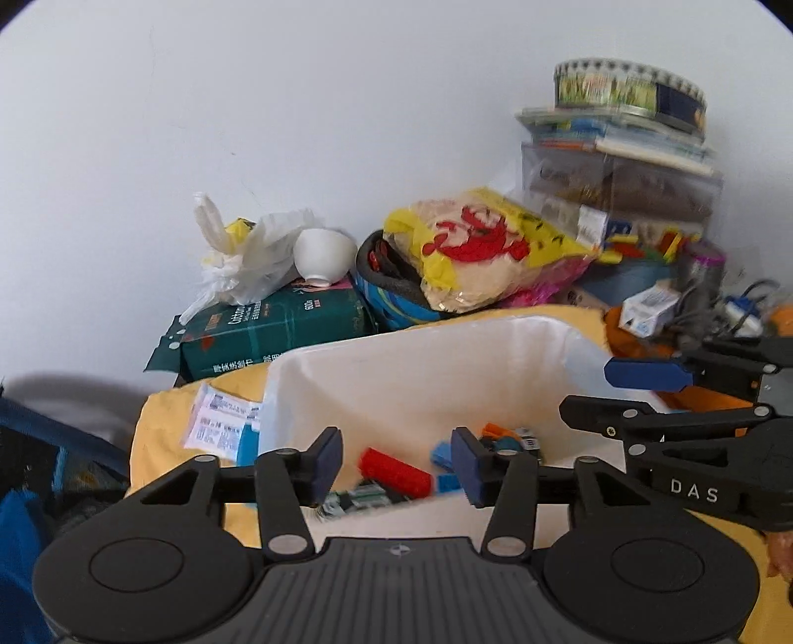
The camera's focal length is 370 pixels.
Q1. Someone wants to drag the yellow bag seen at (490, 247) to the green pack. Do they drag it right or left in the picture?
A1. left

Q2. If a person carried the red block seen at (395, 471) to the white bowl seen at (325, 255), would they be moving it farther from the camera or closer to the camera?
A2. farther

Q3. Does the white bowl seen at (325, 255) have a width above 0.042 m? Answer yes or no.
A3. yes

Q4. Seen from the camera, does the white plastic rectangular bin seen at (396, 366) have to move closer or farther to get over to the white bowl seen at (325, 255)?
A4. farther

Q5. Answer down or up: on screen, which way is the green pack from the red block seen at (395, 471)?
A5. up

